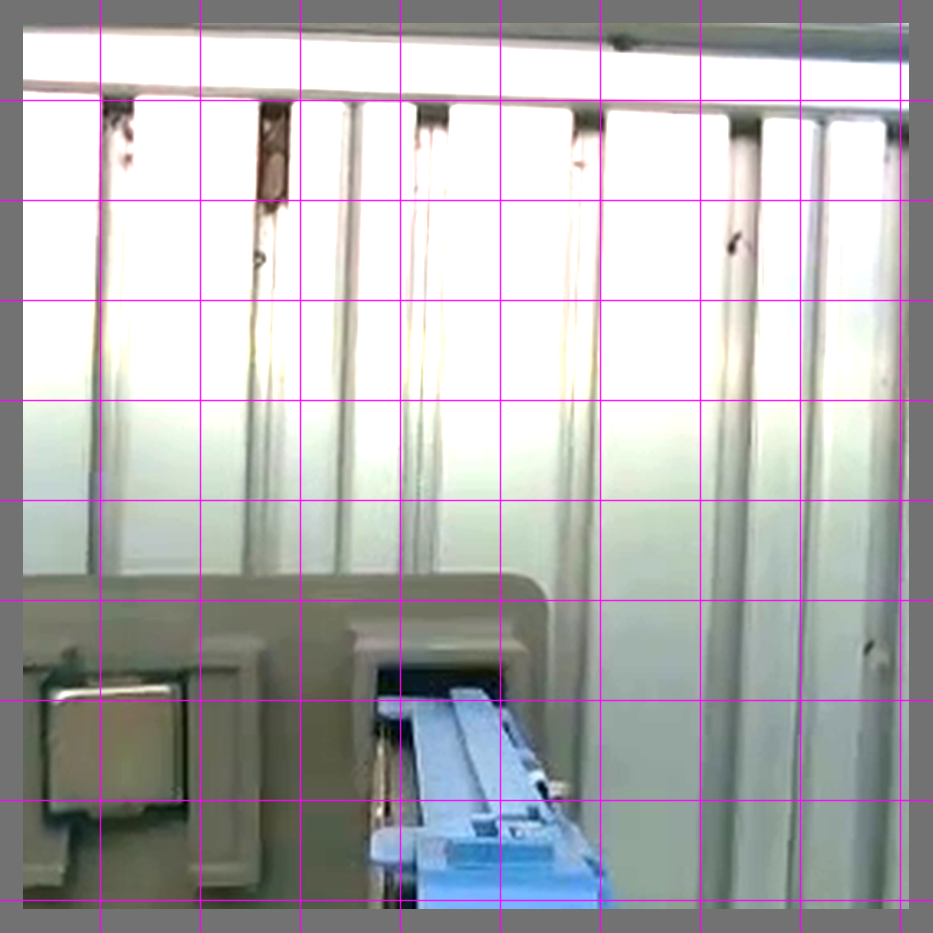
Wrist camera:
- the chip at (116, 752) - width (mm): 32
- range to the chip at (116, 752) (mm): 316
